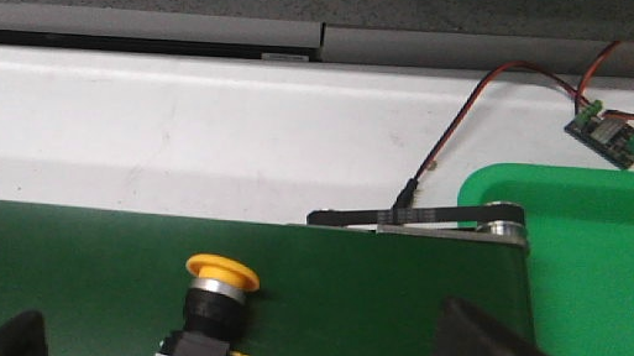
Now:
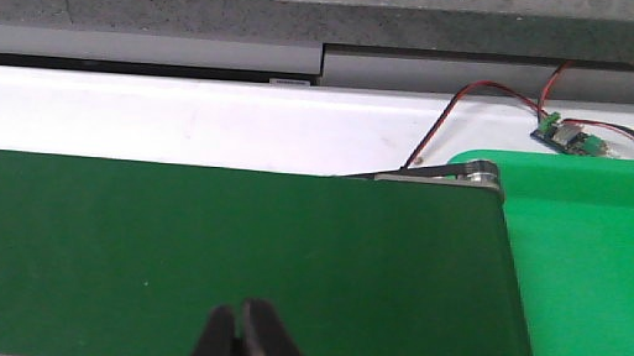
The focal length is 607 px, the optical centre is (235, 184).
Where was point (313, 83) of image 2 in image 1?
[312, 58]
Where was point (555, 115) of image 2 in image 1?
[596, 105]
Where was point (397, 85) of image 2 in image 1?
[410, 61]
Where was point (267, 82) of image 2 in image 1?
[258, 58]
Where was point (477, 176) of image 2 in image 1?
[500, 225]
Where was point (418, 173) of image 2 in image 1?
[429, 219]
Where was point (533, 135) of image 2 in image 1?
[568, 128]
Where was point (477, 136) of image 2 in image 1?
[503, 130]
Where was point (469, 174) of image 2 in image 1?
[490, 222]
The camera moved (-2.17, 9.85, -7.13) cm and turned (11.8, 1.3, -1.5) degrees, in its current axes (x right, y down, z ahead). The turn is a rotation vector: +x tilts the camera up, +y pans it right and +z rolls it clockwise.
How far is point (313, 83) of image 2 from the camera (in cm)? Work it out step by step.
In image 1: (312, 58)
Lens distortion: small
Corrected for the turn = (312, 58) rotated by (-11.8, -1.3, 1.5) degrees = (298, 187)
Shift in y = 187 - 83 = 104 px
Pixels from centre = 187 - 184 = 3 px
Depth = (focal length * move down - pixels from centre * move ahead) / shift = (607 * 9.85 - 3 * (-7.13)) / 104 = (5978.95 - (-21.39)) / 104 = 6000.34 / 104 = 57.7 cm
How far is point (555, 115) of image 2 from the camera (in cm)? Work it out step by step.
In image 1: (596, 105)
Lens distortion: small
Corrected for the turn = (596, 105) rotated by (-11.8, -1.3, 1.5) degrees = (577, 240)
Shift in y = 240 - 115 = 125 px
Pixels from centre = 240 - 184 = 56 px
Depth = (focal length * move down - pixels from centre * move ahead) / shift = (607 * 9.85 - 56 * (-7.13)) / 125 = (5978.95 - (-399.28)) / 125 = 6378.23 / 125 = 51.0 cm
